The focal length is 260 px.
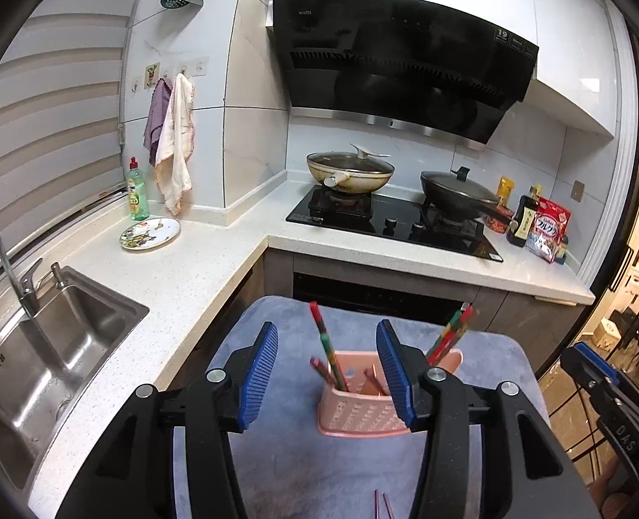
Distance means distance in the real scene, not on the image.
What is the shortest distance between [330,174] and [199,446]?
0.797 metres

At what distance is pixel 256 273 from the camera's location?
708 mm

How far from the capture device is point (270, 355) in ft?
0.353

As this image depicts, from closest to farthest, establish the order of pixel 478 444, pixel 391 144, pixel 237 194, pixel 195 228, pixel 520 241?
1. pixel 478 444
2. pixel 195 228
3. pixel 237 194
4. pixel 520 241
5. pixel 391 144

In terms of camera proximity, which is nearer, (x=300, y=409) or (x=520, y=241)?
(x=300, y=409)

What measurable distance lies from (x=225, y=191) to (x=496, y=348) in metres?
0.836

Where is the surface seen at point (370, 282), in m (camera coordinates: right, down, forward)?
(0.150, 0.069, 0.744)

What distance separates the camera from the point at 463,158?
3.262 ft

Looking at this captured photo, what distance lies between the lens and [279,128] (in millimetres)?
994

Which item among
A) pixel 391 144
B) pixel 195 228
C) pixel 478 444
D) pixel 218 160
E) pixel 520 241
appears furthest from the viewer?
pixel 391 144

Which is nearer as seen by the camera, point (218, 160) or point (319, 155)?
point (218, 160)

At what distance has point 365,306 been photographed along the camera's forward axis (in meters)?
0.799

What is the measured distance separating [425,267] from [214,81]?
2.555ft

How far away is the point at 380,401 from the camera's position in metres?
0.251

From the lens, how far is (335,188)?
84.2 centimetres

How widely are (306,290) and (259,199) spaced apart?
38.7cm

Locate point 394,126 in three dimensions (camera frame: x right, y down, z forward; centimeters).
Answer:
(31.9, -56.8, 95.6)

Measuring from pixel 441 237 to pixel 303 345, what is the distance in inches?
23.90

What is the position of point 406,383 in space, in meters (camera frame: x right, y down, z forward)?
(0.029, 0.041, 0.075)

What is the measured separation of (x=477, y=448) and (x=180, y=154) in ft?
3.147

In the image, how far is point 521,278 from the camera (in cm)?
64.0

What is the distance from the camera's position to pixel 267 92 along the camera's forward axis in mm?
771

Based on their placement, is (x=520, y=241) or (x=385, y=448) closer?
(x=385, y=448)
